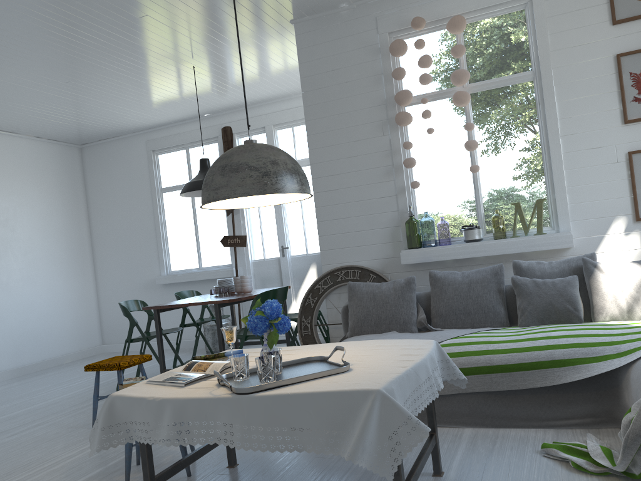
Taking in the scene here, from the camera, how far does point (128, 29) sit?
543 centimetres

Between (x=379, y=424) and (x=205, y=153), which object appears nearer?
(x=379, y=424)

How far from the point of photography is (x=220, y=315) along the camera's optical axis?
568 cm

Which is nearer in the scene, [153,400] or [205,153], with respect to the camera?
[153,400]

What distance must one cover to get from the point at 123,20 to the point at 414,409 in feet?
15.0

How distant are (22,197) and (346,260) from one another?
19.1 feet

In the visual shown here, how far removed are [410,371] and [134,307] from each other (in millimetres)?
4971

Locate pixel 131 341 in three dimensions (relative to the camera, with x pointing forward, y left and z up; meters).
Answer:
(6.26, 2.13, -1.03)

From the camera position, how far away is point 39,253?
877 centimetres

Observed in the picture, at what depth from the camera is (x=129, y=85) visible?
276 inches

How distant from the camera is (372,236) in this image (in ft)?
17.9

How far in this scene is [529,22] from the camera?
16.1ft

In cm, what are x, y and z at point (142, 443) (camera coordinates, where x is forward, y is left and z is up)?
(279, 90, -97)

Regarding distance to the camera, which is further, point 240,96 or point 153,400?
point 240,96

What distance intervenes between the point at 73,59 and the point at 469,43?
4.14m

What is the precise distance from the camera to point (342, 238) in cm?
557

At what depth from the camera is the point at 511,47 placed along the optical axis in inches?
196

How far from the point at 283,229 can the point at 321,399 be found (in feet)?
20.3

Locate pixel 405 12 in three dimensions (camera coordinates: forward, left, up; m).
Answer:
(5.25, -0.81, 2.25)

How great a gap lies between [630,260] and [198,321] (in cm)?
521

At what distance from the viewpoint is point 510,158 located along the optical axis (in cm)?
502

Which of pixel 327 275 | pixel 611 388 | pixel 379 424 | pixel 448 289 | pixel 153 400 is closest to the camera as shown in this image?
pixel 379 424

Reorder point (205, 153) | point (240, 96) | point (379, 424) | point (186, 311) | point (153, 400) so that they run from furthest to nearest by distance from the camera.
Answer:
point (205, 153)
point (240, 96)
point (186, 311)
point (153, 400)
point (379, 424)
